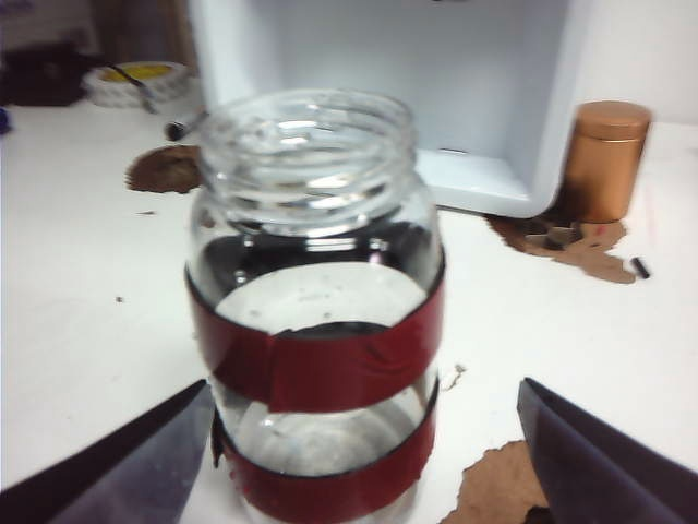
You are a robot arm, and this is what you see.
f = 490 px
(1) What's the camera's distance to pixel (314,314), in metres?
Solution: 0.097 m
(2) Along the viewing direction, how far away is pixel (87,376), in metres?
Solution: 0.219 m
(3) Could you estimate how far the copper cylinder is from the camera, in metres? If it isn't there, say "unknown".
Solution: 0.305 m
